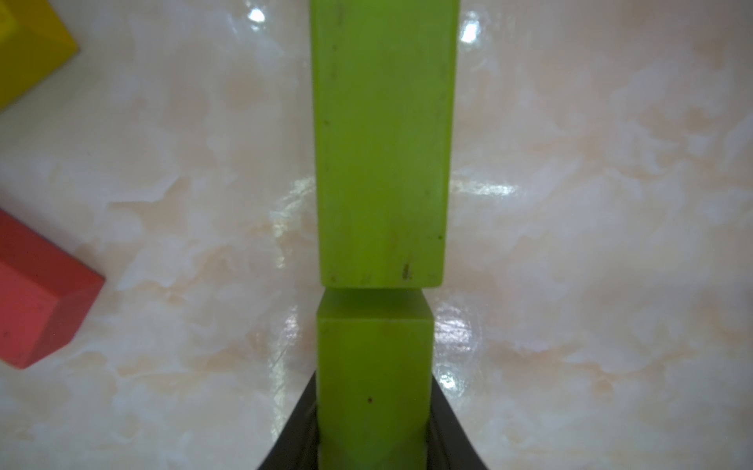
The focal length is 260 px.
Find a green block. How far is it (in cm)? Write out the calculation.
Pixel: (375, 325)
Edges: (316, 379), (430, 380)
Span in pixels = sqrt((430 - 316)**2 + (380 - 379)**2) = 114 px
True span ~ 3.0 cm
Distance from the camera = focal length * true span / span in pixels = 260 * 3.0 / 114 = 6.8 cm
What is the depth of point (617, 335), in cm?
9.8
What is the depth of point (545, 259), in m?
0.091
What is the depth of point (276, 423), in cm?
10.6
